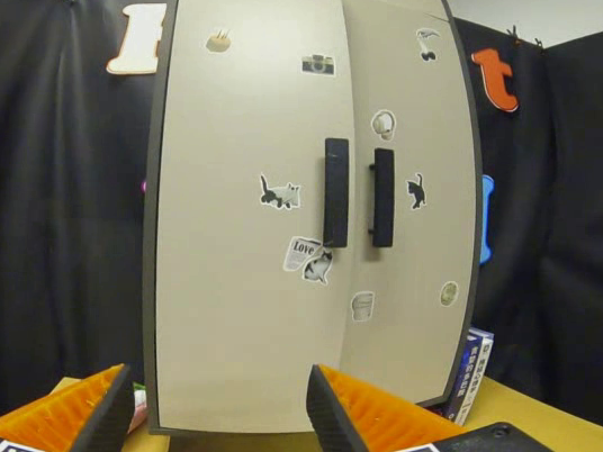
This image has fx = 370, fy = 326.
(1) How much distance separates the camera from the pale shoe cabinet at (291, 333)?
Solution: 37.4 cm
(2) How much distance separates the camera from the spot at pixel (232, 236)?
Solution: 35.4 cm
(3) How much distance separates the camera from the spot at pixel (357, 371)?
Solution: 47.8 cm
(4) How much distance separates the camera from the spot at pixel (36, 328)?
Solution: 61.2 cm
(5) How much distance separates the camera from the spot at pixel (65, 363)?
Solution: 69.1 cm
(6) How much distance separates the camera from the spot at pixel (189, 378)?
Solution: 35.7 cm
